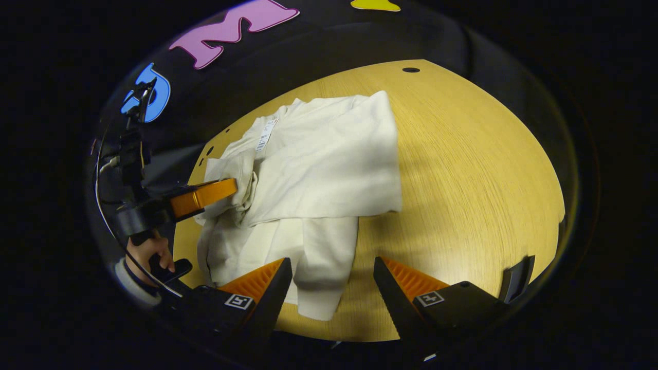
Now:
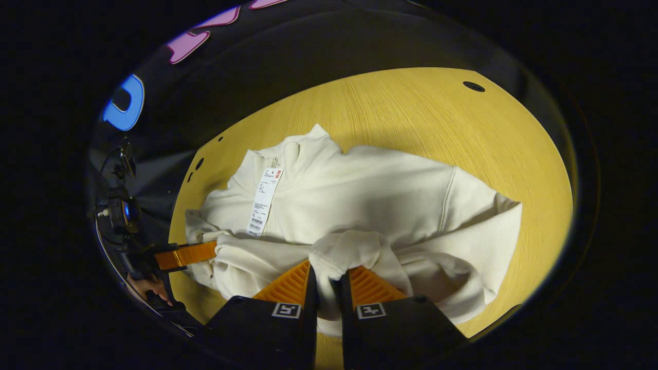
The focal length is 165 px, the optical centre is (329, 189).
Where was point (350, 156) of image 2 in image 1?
[309, 104]
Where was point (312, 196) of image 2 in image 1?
[292, 123]
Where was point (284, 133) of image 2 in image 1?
[278, 108]
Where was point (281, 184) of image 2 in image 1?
[276, 124]
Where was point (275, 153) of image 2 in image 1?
[273, 115]
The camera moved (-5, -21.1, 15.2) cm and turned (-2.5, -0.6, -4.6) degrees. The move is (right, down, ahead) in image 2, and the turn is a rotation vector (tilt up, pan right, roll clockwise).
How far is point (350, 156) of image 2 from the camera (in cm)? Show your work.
Match in image 1: (309, 104)
Lens distortion: too large to triangulate
Estimated depth ≈ 19.0 cm
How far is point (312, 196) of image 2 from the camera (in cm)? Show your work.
Match in image 1: (292, 123)
Lens distortion: too large to triangulate
Estimated depth ≈ 19.8 cm
